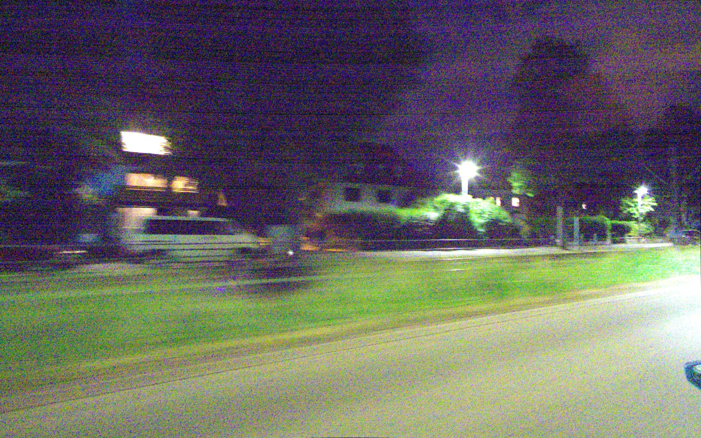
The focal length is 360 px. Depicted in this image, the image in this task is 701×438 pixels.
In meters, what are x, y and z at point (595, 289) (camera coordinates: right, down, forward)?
(5.11, 1.39, 7.59)

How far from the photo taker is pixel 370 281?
19.6 ft

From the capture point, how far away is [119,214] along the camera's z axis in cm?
2642

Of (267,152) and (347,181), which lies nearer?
(267,152)

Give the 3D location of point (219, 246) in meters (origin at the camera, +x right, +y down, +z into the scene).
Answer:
(-5.02, 0.88, 13.47)

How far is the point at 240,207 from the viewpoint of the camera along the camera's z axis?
21.0 m

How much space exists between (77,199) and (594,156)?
32628 mm

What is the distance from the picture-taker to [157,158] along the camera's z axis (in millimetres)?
20318

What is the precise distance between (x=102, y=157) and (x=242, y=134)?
19343mm

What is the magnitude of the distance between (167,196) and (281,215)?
10.7 metres

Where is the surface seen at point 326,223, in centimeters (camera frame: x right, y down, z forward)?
(-201, 15, 2765)

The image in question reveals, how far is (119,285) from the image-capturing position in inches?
324

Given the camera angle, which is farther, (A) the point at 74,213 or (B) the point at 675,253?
(A) the point at 74,213

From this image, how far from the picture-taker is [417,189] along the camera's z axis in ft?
118

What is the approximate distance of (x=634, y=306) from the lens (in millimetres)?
6677

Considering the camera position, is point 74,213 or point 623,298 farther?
point 74,213

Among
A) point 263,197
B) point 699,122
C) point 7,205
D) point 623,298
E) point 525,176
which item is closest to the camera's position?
point 623,298

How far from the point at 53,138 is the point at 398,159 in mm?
31697

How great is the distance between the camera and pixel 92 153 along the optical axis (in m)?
26.3

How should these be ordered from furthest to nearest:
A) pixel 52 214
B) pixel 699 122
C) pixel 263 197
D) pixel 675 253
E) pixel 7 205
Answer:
pixel 699 122, pixel 263 197, pixel 52 214, pixel 7 205, pixel 675 253

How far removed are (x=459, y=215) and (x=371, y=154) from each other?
1489 centimetres

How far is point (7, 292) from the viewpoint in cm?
711

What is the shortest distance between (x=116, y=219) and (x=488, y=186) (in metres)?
39.4
